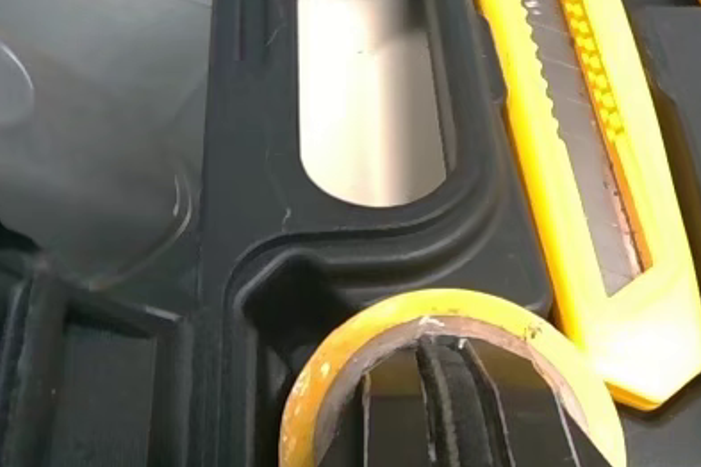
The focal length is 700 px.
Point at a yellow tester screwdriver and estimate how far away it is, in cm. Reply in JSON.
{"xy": [578, 102], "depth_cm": 14.0}
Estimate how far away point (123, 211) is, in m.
0.363
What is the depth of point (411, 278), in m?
0.113
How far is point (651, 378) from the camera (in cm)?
11.6
